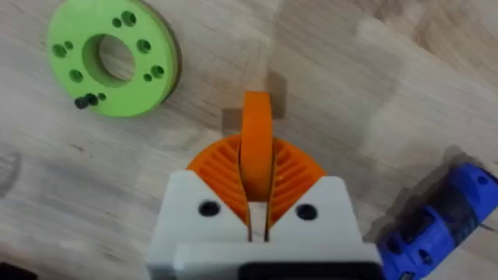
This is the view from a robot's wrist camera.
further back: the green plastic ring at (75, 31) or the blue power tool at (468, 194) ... The blue power tool.
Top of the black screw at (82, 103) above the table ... 0.029 m.
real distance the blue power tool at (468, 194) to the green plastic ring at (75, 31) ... 0.343 m.
